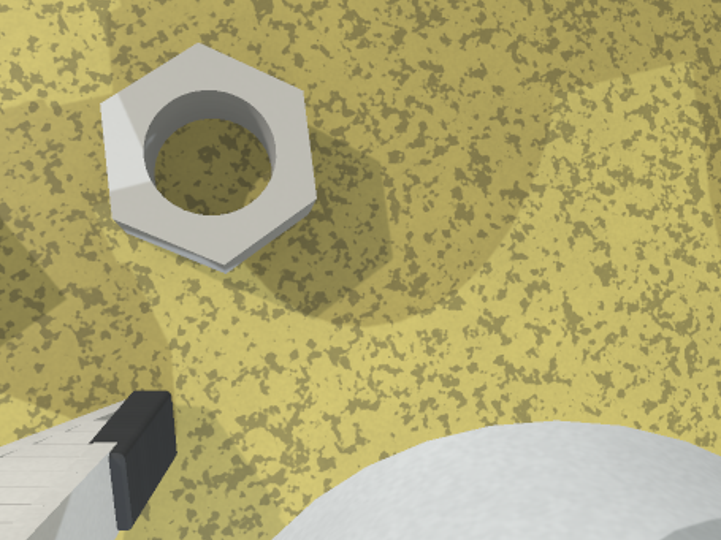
Which sits closer to the camera, the nut located at <187, 102> or the point at <642, 46>, in this frame? -> The nut located at <187, 102>.
Give me the depth of the point at <360, 341>. -> 5.9 inches.
Check whether the distance from the camera to the point at <278, 124> is below 12 inches. -> Yep.
